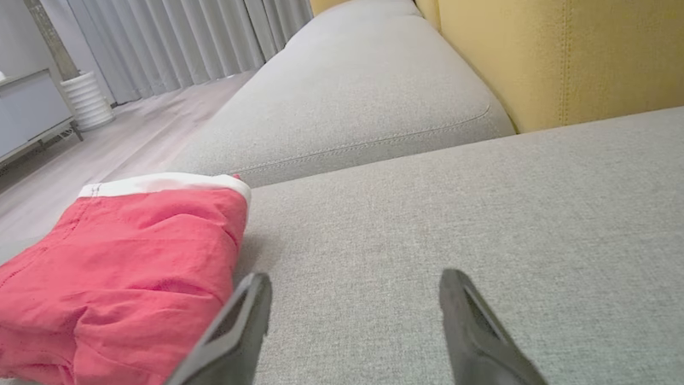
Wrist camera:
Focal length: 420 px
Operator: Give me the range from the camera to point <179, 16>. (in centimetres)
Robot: 368.3 cm
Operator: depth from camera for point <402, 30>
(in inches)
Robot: 46.8 in
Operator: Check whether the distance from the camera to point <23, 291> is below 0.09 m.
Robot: no
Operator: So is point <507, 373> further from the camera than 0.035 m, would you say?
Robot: yes
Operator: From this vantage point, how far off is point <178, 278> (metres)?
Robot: 0.229 m
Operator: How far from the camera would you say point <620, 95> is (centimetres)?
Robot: 48.1 cm
